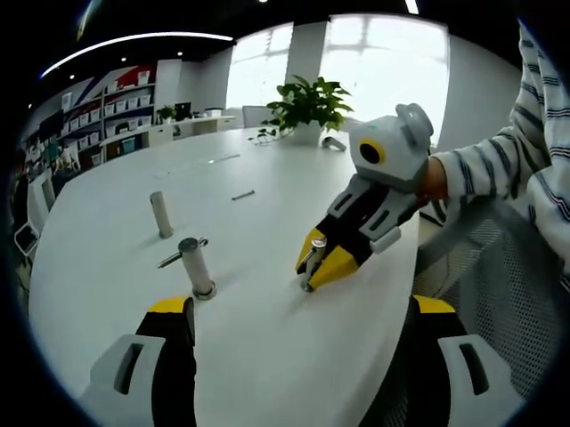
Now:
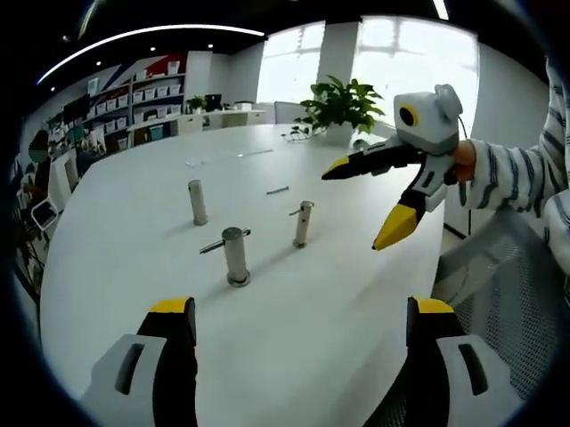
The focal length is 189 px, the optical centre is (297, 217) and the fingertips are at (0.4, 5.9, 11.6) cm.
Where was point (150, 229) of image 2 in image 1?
[119, 246]
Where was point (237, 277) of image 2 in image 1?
[201, 289]
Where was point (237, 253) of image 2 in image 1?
[196, 264]
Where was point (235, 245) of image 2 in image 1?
[193, 256]
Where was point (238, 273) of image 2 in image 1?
[202, 285]
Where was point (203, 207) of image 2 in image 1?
[167, 220]
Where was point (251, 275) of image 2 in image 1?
[217, 285]
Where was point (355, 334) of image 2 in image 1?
[334, 339]
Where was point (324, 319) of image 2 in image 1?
[297, 327]
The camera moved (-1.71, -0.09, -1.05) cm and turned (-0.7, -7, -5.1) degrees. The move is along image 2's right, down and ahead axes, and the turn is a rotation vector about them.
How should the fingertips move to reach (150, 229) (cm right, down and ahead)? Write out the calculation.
Same point in image 1: (119, 246)
Lens distortion: too large to triangulate
Depth ≈ 22.4 cm
Right of the camera ≈ -22.8 cm
Down from the camera ≈ 2.0 cm
Offset = (right, down, depth) − fingertips = (-22.8, 2.0, 22.4) − (0.4, 5.9, 11.6) = (-23.2, -3.9, 10.8) cm
Is that point where the fingertips would close? no
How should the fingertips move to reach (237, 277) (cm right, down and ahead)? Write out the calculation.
Same point in image 1: (201, 289)
Lens distortion: too large to triangulate
Depth ≈ 17.7 cm
Right of the camera ≈ -6.1 cm
Down from the camera ≈ 6.1 cm
Offset = (right, down, depth) − fingertips = (-6.1, 6.1, 17.7) − (0.4, 5.9, 11.6) = (-6.5, 0.2, 6.1) cm
Is that point where the fingertips would close? no
